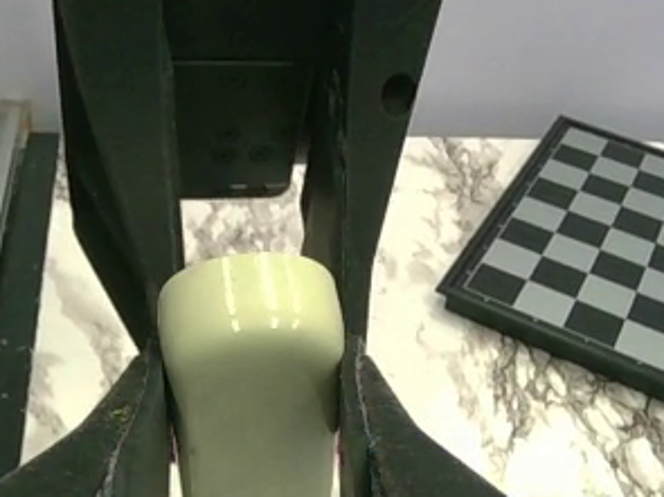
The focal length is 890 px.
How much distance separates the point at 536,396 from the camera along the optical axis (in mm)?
574

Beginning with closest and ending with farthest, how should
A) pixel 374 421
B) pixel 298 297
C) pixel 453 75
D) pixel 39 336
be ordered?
pixel 374 421
pixel 298 297
pixel 39 336
pixel 453 75

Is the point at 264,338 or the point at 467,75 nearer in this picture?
the point at 264,338

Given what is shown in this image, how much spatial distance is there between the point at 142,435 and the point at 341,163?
0.324 feet

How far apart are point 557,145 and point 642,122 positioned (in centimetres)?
15.0

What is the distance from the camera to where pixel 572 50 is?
83.8 centimetres

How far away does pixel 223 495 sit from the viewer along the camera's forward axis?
138 millimetres

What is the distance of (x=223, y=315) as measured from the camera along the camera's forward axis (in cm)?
12.7

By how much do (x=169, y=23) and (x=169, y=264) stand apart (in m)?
0.055

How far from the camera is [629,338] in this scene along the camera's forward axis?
23.63 inches

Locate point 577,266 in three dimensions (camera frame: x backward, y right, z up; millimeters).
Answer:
(-657, 180, -13)

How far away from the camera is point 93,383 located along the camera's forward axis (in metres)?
0.531

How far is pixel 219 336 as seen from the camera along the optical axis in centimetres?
12.7

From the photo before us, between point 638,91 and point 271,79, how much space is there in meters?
0.741

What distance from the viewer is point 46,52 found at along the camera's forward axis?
2.487ft

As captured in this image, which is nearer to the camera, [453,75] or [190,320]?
[190,320]

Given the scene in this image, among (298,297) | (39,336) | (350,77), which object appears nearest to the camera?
(298,297)

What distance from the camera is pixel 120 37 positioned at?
174mm

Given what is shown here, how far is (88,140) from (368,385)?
10.7 centimetres

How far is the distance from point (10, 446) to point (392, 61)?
1.264ft

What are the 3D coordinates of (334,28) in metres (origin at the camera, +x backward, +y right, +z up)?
(-0.197, 0.000, 0.049)

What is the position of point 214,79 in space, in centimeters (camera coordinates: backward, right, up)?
(-21.3, -2.8, 4.1)

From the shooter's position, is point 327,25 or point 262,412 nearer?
point 262,412
